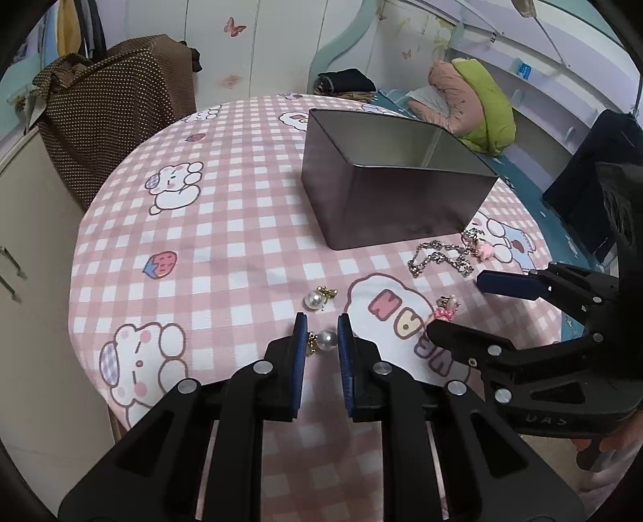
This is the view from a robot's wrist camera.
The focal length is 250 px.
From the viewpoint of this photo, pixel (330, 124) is 7.3 in away.
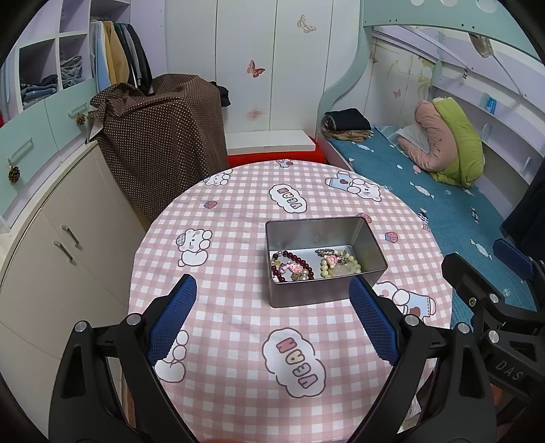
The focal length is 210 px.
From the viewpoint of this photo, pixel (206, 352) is 8.2 in away.
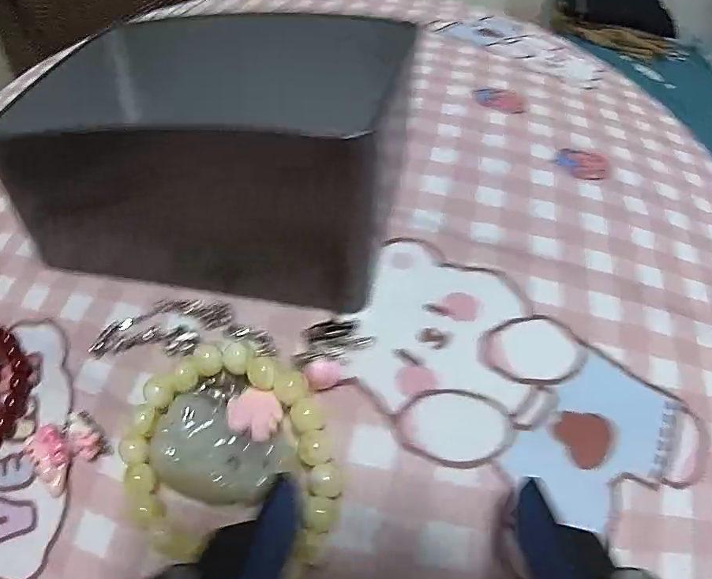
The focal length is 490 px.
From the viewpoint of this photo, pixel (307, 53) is 5.8 in away.
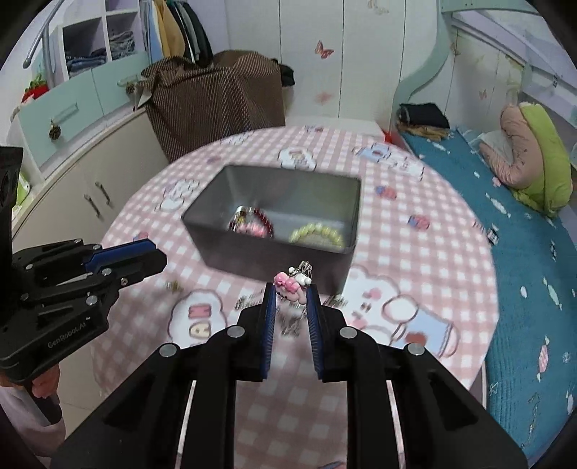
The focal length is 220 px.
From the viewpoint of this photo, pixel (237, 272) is 8.2 in away.
